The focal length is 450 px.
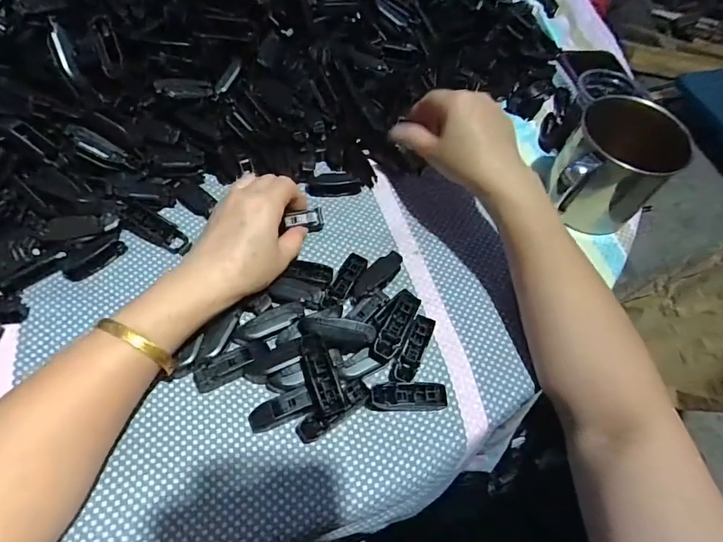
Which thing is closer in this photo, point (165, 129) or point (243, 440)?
point (243, 440)

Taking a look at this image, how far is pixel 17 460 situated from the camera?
0.796ft

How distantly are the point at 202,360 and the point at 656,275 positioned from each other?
1.113 metres

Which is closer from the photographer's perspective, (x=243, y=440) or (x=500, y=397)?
(x=243, y=440)

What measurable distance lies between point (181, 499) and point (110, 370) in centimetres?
9.6

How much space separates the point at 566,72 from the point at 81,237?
0.547 meters

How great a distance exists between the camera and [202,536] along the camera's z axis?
0.281 meters

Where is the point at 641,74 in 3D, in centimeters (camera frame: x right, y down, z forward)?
(142.5, -100.1, 229.4)

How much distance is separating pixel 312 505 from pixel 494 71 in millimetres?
494

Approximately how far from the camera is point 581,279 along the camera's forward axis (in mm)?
340

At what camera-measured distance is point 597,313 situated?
0.337 meters

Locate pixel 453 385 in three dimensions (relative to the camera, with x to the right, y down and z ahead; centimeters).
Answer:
(7.0, 8.7, 34.3)

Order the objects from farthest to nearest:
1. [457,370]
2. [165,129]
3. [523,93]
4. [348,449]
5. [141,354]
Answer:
[523,93]
[165,129]
[457,370]
[348,449]
[141,354]

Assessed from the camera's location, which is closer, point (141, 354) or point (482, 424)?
point (141, 354)

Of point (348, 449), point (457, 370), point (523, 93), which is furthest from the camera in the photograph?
point (523, 93)

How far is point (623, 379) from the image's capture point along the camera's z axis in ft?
1.071

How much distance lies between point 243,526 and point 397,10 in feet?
1.609

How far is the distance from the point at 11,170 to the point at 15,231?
0.155 ft

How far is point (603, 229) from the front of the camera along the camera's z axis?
434mm

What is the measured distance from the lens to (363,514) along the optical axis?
0.300 meters

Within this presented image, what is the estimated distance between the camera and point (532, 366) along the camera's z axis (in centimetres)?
35.4

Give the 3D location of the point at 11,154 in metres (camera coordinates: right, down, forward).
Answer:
(-0.274, -0.091, 0.353)

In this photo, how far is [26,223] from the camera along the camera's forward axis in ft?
1.183
